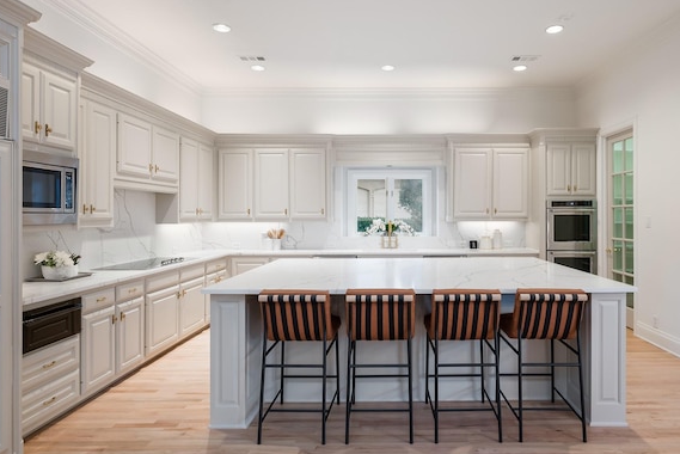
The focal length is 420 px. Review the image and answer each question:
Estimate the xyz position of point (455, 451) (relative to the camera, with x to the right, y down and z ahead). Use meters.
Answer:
(0.65, 1.26, 2.39)

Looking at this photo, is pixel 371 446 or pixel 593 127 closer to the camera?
pixel 371 446

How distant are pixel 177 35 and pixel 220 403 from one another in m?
3.55

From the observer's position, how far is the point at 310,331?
8.14ft

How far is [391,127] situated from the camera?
6078 mm

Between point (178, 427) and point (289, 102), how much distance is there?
4.57 metres

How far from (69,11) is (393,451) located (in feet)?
13.8

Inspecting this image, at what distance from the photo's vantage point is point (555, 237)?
5.34m

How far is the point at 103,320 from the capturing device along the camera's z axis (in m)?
3.13

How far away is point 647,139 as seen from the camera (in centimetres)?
438

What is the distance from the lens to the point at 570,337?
2.50 metres

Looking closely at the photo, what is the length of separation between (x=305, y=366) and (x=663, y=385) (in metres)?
2.84

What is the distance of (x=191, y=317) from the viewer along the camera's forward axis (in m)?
4.59

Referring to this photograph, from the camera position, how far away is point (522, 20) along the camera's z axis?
3914mm

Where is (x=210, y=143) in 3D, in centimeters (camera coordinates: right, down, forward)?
(-173, -111, 568)

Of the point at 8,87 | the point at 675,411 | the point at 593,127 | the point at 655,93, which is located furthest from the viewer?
the point at 593,127

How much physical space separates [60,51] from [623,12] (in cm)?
462

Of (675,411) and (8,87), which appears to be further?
(675,411)

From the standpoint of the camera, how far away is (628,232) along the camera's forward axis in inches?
190

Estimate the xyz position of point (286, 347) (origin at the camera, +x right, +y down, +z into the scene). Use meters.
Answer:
(-0.38, 0.84, 2.97)

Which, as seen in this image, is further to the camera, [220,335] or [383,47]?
[383,47]

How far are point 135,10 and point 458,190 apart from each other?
13.8 ft

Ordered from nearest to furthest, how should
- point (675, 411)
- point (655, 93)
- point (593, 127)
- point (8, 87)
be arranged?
point (8, 87) → point (675, 411) → point (655, 93) → point (593, 127)
